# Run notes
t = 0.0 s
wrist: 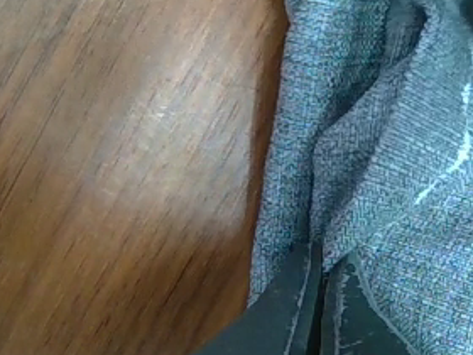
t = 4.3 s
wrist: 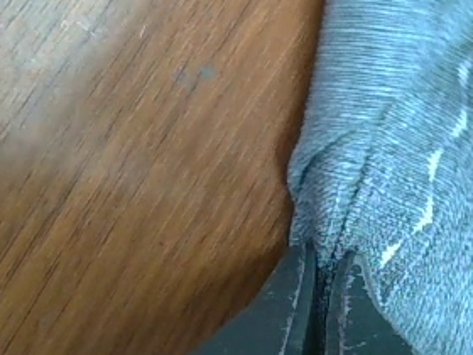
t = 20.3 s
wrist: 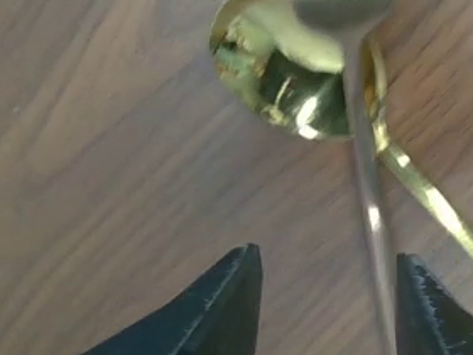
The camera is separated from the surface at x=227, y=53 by 6.9 in.
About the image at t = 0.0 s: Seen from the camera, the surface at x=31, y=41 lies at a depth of 4.9 in.
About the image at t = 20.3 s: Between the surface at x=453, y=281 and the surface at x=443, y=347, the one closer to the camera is the surface at x=443, y=347.
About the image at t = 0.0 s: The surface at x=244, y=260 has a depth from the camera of 5.9 in.
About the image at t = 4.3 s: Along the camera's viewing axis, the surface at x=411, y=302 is 5.7 in out.
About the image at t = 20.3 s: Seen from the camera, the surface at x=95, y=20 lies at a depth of 8.0 in.
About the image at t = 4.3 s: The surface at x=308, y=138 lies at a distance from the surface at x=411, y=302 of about 1.7 in.
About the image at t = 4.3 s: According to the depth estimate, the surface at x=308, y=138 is 5.5 in from the camera.
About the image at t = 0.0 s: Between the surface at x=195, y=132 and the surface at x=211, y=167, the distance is 0.3 in.
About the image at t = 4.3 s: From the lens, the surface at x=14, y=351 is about 5.0 in away.
